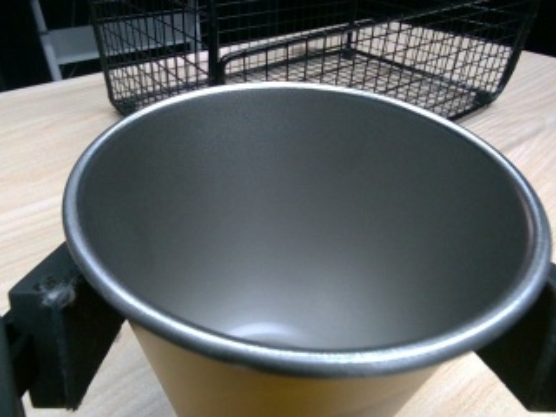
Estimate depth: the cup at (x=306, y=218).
11.6 cm
